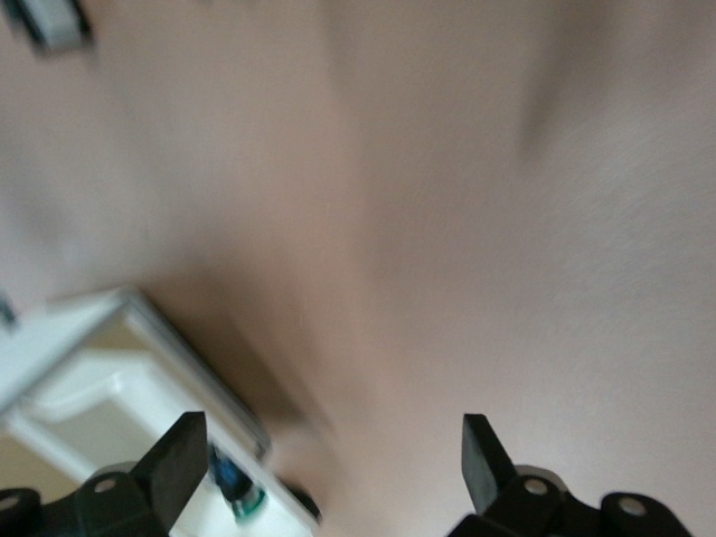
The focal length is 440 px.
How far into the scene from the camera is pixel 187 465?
135 mm

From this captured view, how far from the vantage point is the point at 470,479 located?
13.7 cm

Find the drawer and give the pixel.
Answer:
(101, 379)

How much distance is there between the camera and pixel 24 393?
38.4 centimetres

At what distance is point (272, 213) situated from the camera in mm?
298

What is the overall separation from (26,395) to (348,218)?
1.131 ft

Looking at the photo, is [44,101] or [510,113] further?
[44,101]

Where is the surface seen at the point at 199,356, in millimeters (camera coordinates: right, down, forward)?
(-191, 98, 512)

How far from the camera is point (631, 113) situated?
0.554 ft

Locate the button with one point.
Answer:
(237, 492)

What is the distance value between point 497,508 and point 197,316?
1.321 ft

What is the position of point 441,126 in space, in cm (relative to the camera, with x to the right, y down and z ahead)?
(3.8, -7.0, 20.7)

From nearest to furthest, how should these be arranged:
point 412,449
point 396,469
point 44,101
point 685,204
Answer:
1. point 685,204
2. point 44,101
3. point 412,449
4. point 396,469

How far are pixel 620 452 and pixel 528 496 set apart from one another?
9.60 inches

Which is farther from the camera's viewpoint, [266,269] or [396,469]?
[396,469]

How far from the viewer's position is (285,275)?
0.34 metres

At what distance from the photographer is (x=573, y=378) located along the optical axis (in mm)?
268

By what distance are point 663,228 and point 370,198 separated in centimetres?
14.5

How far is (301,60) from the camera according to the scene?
0.22 m
